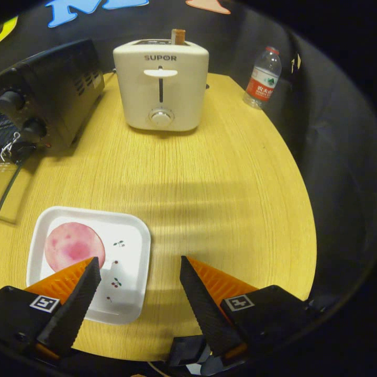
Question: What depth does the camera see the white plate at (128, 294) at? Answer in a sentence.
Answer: Measured from the camera, the white plate at (128, 294) is 5.4 inches away.

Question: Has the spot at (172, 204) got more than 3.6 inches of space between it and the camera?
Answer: Yes.

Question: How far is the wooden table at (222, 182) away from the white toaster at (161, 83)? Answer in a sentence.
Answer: The distance of the wooden table at (222, 182) from the white toaster at (161, 83) is about 6.9 inches.

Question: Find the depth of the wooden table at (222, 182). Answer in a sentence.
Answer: From where the picture was taken, the wooden table at (222, 182) is about 9.4 inches away.

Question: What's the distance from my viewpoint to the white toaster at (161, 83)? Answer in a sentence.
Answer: The white toaster at (161, 83) sits 7.1 inches from the camera.

